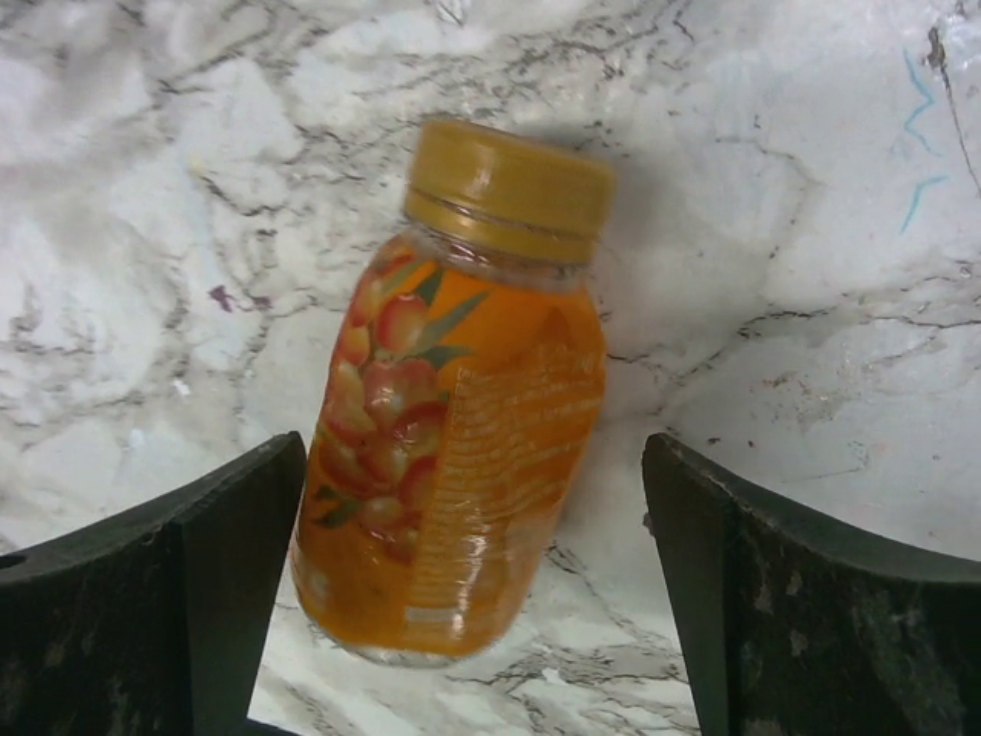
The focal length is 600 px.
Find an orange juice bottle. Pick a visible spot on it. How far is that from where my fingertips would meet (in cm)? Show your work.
Where the fingertips would meet: at (471, 451), depth ≈ 14.9 cm
Orange juice bottle: at (462, 402), depth ≈ 11.0 cm
Forward = object depth − fingertip depth = 11.0 − 14.9 = -3.9 cm
Right of the fingertips ≈ 0.0 cm
Down from the fingertips ≈ -1.4 cm
Distance = √(forward² + right² + down²) = √((-3.9)² + 0.0² + (-1.4)²) = 4.1 cm
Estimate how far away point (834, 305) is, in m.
0.130
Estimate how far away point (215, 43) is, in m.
0.162
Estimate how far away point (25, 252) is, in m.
0.223
